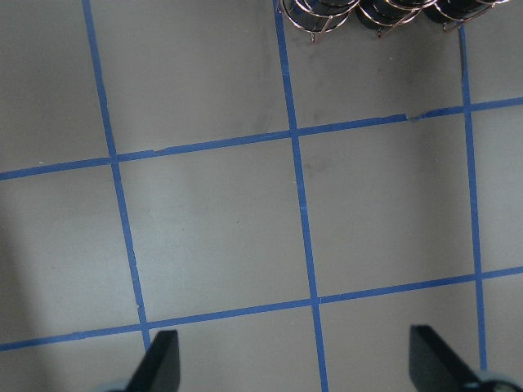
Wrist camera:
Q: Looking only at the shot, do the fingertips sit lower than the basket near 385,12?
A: yes
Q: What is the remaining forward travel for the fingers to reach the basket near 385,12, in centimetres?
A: 29.4 cm
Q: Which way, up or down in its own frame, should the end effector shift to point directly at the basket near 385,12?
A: up
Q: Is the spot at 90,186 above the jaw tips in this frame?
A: yes
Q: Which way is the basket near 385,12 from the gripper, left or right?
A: right
